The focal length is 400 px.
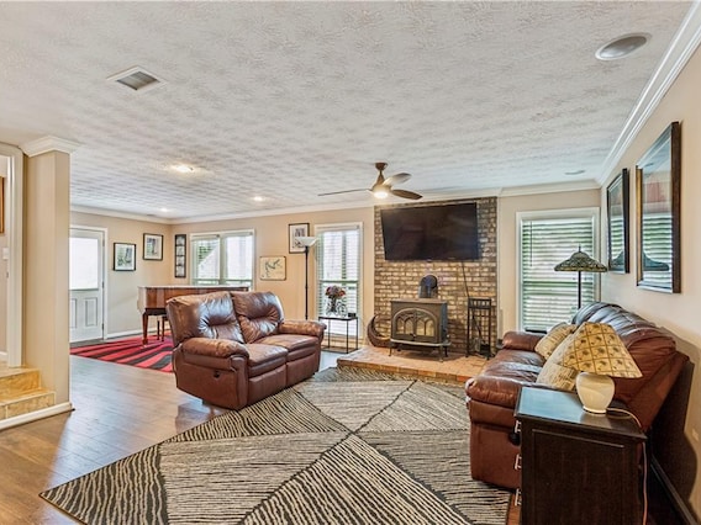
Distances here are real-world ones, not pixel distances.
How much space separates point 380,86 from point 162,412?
331 cm

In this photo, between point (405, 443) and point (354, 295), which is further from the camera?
point (354, 295)

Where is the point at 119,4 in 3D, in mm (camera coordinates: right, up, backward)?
(-989, 1103, -1664)

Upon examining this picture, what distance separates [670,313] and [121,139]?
4.28m

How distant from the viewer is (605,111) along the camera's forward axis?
3.00m

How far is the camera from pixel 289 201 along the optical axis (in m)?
6.58

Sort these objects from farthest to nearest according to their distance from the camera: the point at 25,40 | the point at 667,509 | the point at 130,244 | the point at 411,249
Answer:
the point at 130,244
the point at 411,249
the point at 667,509
the point at 25,40

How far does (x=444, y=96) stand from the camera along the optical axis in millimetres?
2685

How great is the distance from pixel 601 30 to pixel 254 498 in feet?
9.90

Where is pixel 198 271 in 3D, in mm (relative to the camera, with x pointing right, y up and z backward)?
(-3228, -196, -8303)

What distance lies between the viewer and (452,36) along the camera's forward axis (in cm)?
198

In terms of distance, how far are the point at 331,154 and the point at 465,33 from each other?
7.11 feet

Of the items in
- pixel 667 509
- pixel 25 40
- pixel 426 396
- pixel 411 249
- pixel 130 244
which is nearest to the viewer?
pixel 25 40

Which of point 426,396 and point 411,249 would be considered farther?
point 411,249

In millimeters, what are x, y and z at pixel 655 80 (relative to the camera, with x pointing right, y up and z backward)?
(1809, 1081, -2446)

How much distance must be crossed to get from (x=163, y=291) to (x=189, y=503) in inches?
191

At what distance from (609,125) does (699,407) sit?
2224 millimetres

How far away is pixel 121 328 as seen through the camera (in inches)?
293

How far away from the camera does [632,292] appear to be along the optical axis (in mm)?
3416

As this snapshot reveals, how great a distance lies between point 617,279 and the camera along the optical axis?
4.04 metres

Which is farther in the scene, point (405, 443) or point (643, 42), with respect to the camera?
point (405, 443)

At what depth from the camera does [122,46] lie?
1.98 meters

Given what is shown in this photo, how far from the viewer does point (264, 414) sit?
3.53 metres
